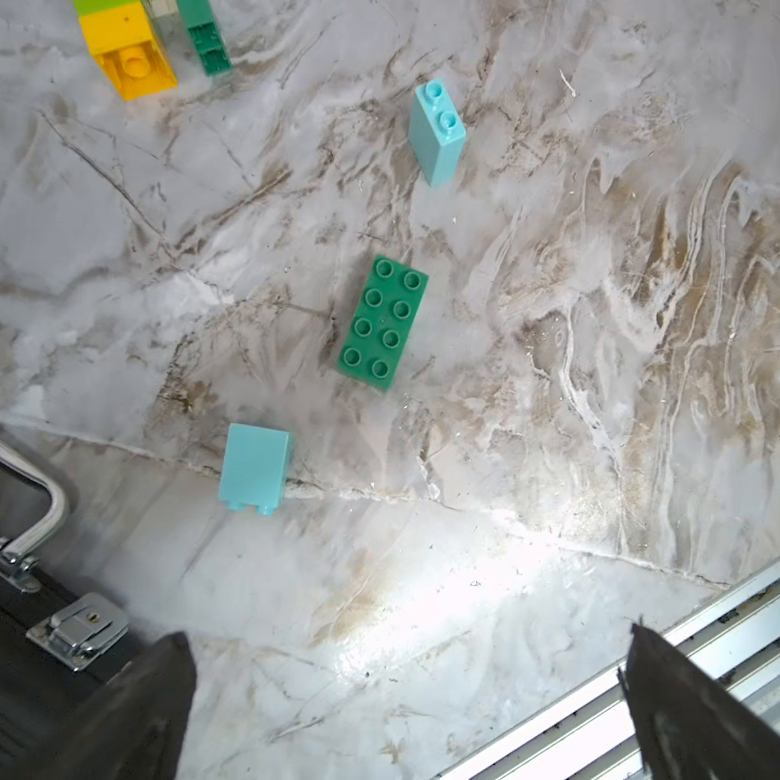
Operator: Does nudging the yellow brick at pixel (x=123, y=44) toward the right edge of the picture mean closing in on the little light-blue brick at pixel (x=435, y=128) sideways?
Robot: Yes.
Operator: A crop window starts centred on the image; to bring it closer to the yellow brick at pixel (x=123, y=44), should it slide left or right?
Robot: Left.
Operator: If the photo were rotated 90 degrees clockwise, which would be further right: the yellow brick at pixel (x=123, y=44) or the small dark green brick at pixel (x=379, y=329)?
Robot: The yellow brick.
